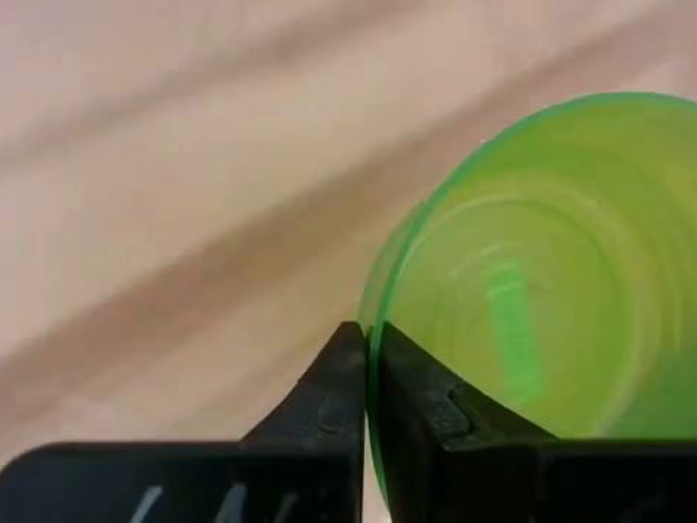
camera to the point at (x=491, y=225) distance pls
(in centimetres)
=> 14.1 cm
Estimate how far from the lens the point at (x=340, y=230) is. (in centimetres)
=> 16.5 cm
Give me the depth of the point at (x=339, y=250). (in centimetres)
=> 16.6 cm
What's the as-the-crow-flies distance from the point at (x=138, y=270) to the point at (x=587, y=125) (centimetres)?
=> 13.1 cm
